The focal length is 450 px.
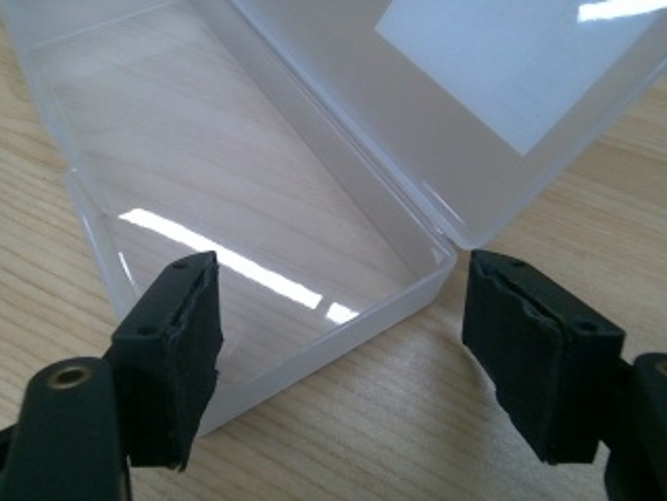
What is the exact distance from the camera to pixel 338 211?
0.13 metres

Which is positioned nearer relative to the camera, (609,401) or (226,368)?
(609,401)

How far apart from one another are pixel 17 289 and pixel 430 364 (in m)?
0.11

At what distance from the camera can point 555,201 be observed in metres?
0.14

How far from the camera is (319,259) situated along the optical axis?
0.12 metres

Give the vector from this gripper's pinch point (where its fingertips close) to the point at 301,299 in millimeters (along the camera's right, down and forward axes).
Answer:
(-10, 6, 6)

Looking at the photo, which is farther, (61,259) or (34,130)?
(34,130)

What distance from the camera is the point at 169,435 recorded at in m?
0.06

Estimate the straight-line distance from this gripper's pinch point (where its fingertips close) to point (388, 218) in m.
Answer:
0.02

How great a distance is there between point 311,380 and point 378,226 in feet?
0.15

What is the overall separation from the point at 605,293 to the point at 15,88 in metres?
0.21

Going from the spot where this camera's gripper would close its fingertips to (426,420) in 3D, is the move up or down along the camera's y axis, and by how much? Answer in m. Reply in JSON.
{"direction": "down", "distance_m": 0.032}

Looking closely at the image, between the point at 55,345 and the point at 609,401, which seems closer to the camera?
the point at 609,401

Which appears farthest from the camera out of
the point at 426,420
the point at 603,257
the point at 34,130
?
the point at 34,130

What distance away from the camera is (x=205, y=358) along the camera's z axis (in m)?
0.08

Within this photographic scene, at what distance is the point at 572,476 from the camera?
9.9cm

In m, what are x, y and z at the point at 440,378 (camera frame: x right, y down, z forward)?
(0.025, 0.030, 0.109)

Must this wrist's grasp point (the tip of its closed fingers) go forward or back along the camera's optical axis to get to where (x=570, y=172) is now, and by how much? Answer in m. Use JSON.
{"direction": "forward", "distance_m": 0.032}

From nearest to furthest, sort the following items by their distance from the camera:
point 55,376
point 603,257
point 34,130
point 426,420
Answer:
point 55,376
point 426,420
point 603,257
point 34,130

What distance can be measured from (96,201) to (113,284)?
32 millimetres

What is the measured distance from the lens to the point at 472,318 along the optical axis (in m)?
0.09

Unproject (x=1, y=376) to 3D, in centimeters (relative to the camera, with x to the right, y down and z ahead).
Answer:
(-8.1, 3.1, 10.5)

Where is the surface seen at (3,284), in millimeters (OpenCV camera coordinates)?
(-90, 9, 118)

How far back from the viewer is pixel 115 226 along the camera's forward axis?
0.422ft

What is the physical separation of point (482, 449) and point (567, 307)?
4.6 cm

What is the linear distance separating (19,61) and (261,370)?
0.521ft

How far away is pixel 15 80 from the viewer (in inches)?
6.39
